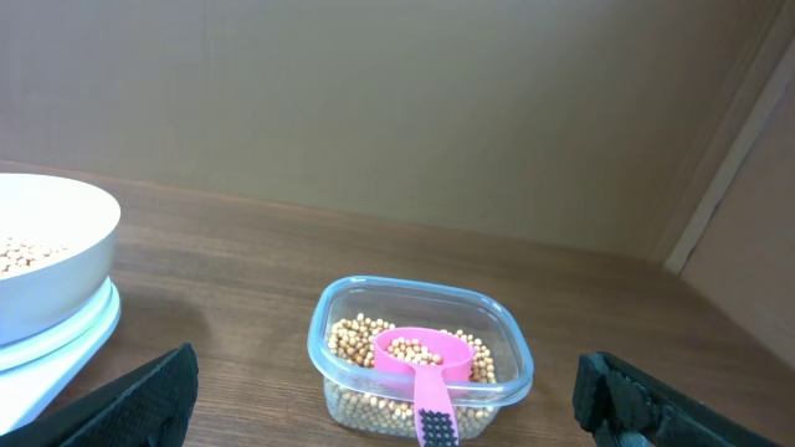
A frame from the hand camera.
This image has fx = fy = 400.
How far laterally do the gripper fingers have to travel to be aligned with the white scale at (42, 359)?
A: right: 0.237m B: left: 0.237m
B
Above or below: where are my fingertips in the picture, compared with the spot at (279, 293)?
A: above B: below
B
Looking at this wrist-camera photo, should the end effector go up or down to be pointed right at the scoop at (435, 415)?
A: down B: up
A
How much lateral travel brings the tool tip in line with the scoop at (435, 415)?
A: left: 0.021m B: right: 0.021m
B
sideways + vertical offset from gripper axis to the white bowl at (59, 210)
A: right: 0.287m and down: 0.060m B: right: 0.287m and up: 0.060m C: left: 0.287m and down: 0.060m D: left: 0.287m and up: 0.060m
C
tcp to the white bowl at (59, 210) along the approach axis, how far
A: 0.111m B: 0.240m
B
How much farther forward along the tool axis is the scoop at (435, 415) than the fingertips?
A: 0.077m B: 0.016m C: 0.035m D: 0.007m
A
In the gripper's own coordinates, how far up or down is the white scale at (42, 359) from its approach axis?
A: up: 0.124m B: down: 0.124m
B
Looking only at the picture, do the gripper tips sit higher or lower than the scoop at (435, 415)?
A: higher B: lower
A
